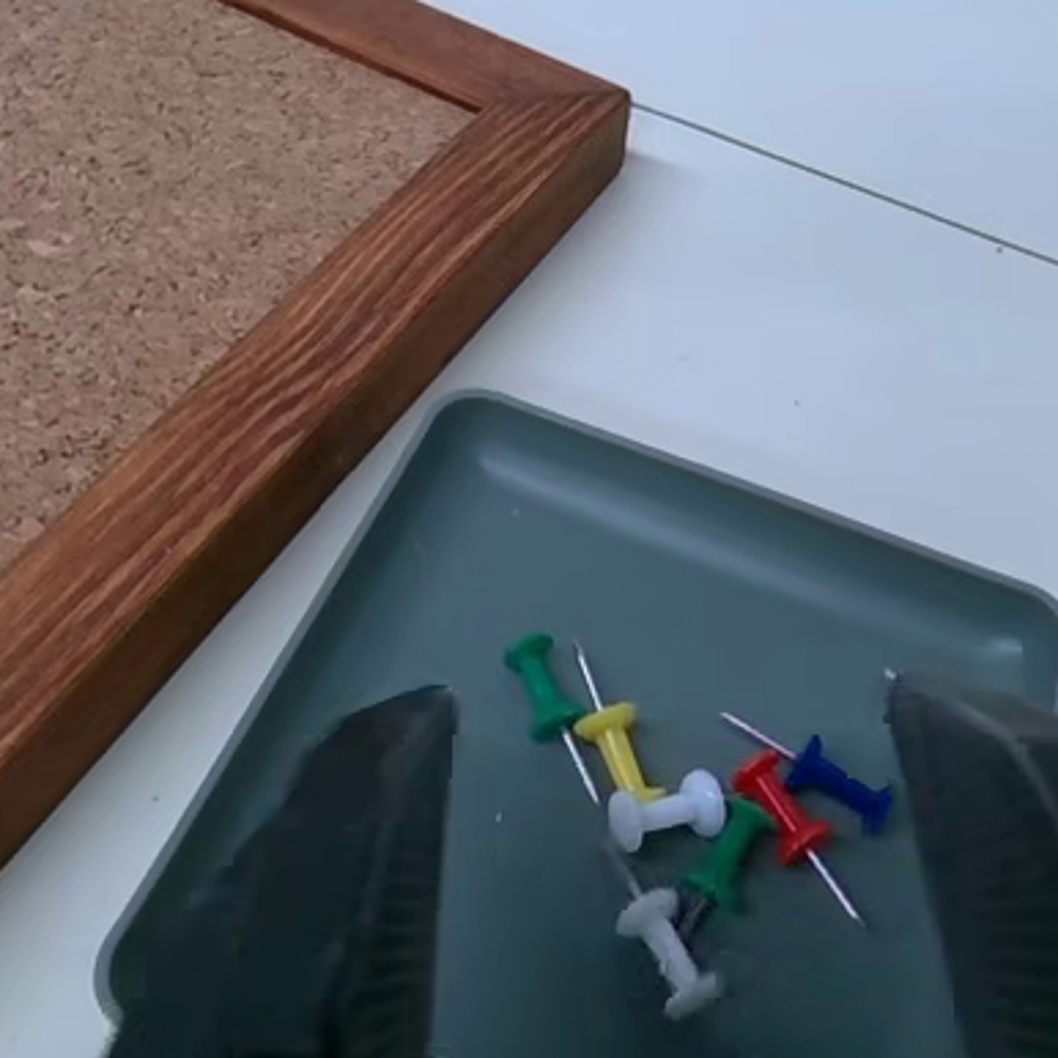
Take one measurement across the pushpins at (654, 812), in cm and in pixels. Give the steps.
Physical span ≈ 1.5 cm
Opposite edges: (608, 822), (724, 799)
Span in the image = √((724 − 608)² + (822 − 799)²) = 118 px
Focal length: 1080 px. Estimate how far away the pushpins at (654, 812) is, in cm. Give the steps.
Distance from the camera = focal length × physical span / span in the image = 1080 × 1.5 / 118 = 13.7 cm
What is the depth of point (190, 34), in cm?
18.4
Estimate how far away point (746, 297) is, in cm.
18.1
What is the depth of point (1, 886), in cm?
12.1
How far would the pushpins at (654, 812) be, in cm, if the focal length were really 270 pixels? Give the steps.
Distance from the camera = focal length × physical span / span in the image = 270 × 1.5 / 118 = 3.4 cm
